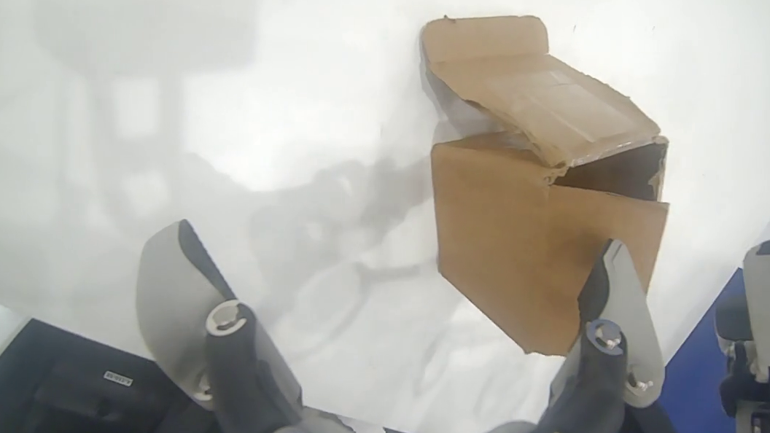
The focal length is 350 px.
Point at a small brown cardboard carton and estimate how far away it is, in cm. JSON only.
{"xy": [531, 201], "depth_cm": 13.1}
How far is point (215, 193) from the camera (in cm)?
14.7
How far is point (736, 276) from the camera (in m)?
0.469
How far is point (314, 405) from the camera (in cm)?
21.1
